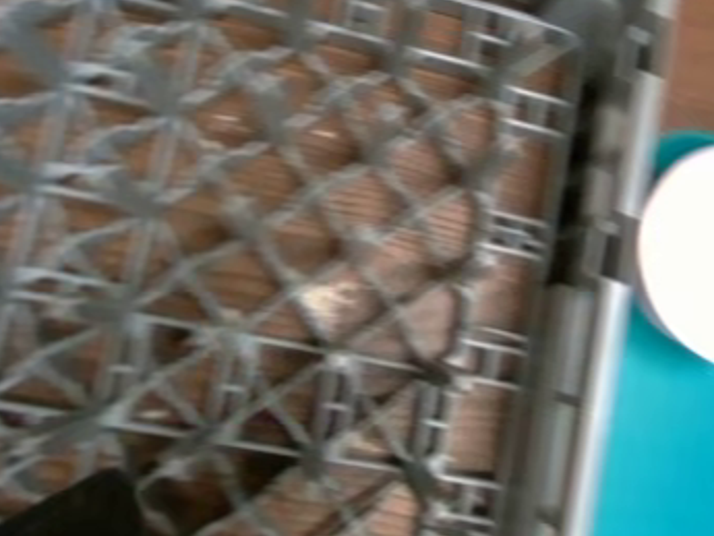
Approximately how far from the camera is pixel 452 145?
36.5cm

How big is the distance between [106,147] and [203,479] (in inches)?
6.67

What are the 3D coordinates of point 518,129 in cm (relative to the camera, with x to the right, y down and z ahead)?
(9.0, -7.7, 36.5)

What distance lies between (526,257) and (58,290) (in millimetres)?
234

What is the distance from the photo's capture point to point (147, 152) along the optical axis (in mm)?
359

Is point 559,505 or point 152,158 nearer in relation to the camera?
point 559,505

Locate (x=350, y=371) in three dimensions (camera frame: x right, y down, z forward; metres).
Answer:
(-0.002, 0.053, 0.348)

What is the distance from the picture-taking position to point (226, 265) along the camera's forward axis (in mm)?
356

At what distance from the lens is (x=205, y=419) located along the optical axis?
34.3 cm

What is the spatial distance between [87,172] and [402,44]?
6.63 inches

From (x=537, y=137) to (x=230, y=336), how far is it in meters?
0.195

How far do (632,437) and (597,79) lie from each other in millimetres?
201

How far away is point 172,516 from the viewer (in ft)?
1.109

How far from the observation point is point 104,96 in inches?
14.08

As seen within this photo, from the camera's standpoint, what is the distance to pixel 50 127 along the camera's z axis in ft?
1.164

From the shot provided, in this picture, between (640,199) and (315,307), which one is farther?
(315,307)

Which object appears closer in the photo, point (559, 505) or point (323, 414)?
point (559, 505)

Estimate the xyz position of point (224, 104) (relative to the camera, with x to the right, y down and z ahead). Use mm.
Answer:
(-67, -85, 367)

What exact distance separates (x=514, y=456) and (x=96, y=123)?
0.269 metres

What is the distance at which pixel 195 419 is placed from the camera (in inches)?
13.44

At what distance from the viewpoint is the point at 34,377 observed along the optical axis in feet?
1.116
